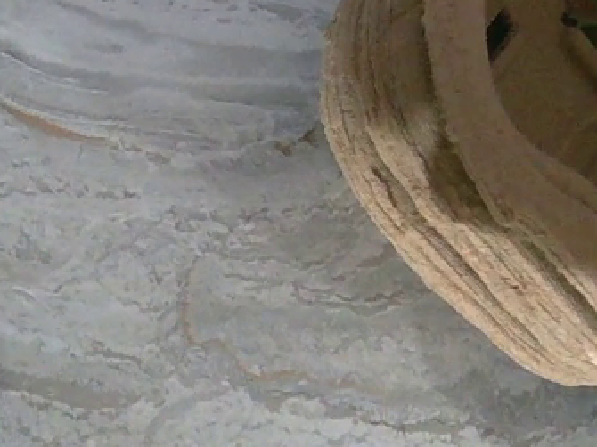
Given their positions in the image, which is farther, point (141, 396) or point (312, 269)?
point (312, 269)

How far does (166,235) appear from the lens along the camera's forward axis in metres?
0.161

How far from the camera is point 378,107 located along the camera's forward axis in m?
0.120

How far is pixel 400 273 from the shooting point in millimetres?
181

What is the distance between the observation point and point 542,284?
115 millimetres

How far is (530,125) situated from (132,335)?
0.102 metres

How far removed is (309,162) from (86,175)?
54 mm

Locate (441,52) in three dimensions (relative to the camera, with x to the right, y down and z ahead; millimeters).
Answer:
(20, -24, 105)

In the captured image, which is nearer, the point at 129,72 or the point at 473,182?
the point at 473,182

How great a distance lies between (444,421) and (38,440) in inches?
3.94

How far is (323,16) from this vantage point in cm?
18.5

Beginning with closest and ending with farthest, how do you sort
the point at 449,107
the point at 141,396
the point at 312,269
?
the point at 449,107, the point at 141,396, the point at 312,269

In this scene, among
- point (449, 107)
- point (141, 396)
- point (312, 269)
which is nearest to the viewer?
point (449, 107)

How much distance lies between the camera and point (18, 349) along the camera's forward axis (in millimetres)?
145

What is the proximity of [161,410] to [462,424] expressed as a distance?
0.079 m

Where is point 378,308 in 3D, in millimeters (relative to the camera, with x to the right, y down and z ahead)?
(20, 22, 177)

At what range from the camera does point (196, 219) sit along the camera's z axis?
16.4 centimetres

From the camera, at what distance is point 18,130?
153 mm

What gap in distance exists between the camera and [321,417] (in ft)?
0.547

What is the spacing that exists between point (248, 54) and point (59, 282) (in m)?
0.072

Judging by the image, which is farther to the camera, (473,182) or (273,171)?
(273,171)

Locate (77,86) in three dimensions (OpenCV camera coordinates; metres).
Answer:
(-0.050, -0.031, 0.159)

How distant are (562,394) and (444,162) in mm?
111
